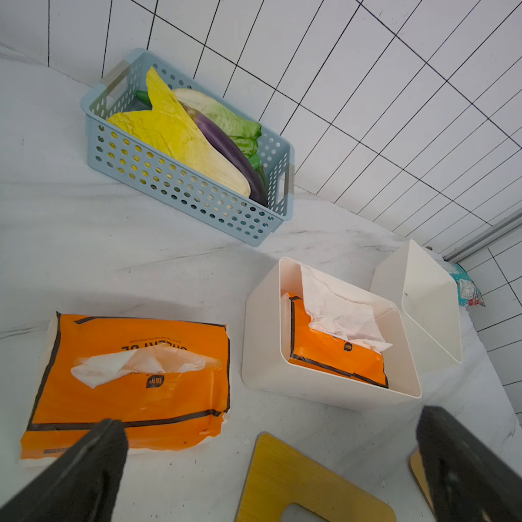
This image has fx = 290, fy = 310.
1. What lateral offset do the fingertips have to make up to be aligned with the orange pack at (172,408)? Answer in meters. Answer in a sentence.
To line the gripper up with the orange pack at (172,408), it needs to move 0.065 m left.
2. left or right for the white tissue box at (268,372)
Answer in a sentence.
To line up with the white tissue box at (268,372), the gripper must shift right.
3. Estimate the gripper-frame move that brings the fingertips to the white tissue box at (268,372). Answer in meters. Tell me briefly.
Move 0.014 m right, 0.150 m down and 0.166 m forward.
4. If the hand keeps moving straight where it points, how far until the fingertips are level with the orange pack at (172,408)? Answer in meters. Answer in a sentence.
Looking down the gripper's axis, the fingertips are behind the orange pack at (172,408) by 0.094 m.
